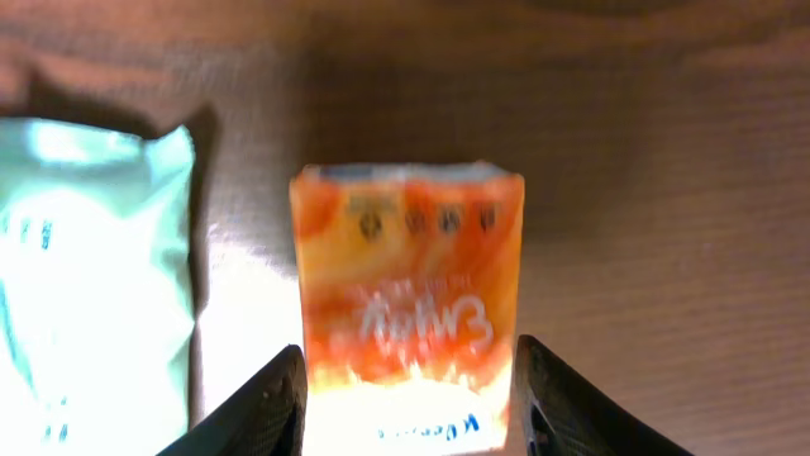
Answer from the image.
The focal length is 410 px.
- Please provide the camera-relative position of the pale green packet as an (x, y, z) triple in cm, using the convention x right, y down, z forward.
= [-7.0, 2.0, 9.3]
